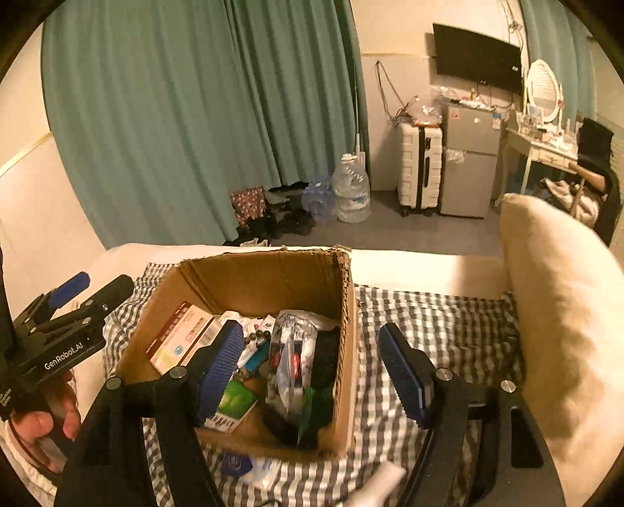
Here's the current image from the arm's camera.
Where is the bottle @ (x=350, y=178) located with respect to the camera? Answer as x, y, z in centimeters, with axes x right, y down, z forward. (22.9, -54.3, 150.8)
